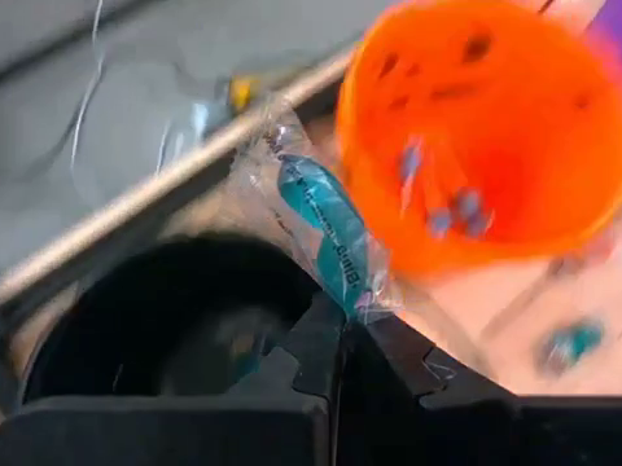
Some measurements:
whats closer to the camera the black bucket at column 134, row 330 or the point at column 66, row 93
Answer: The black bucket at column 134, row 330.
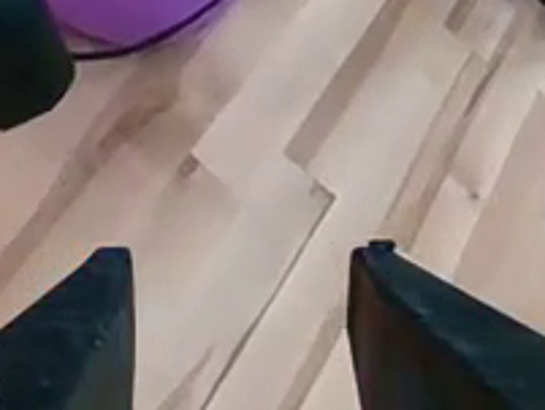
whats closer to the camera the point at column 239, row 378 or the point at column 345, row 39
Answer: The point at column 239, row 378.
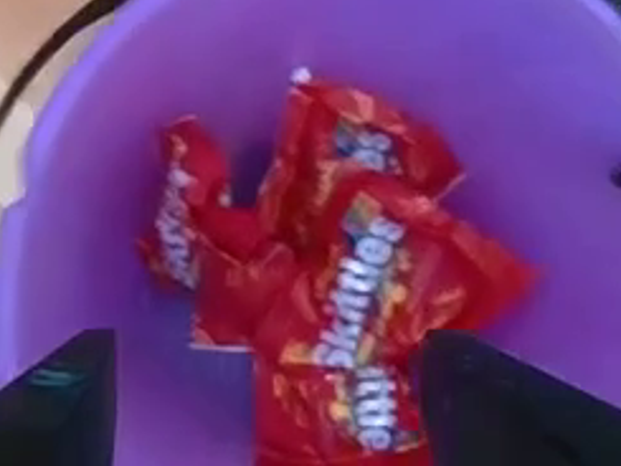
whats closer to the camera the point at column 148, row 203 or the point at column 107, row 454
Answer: The point at column 107, row 454.
